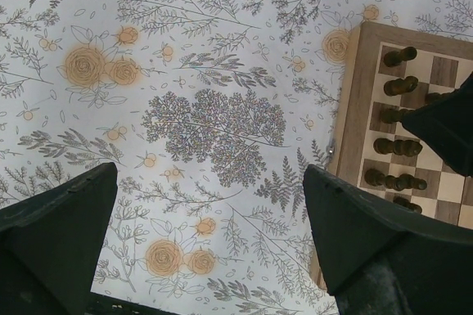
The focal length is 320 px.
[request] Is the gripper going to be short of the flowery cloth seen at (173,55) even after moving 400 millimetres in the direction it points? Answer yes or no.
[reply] No.
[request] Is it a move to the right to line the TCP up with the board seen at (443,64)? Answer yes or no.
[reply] Yes.
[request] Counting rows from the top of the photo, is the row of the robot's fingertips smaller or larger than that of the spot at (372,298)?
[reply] Smaller.
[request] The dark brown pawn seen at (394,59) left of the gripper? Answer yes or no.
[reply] No.
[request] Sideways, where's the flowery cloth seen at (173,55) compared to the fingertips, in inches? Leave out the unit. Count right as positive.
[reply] -1.6
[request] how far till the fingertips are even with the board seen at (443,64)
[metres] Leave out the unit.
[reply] 0.196
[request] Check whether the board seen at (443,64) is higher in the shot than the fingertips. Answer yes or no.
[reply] Yes.
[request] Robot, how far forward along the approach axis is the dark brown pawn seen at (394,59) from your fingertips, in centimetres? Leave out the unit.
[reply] 18.6
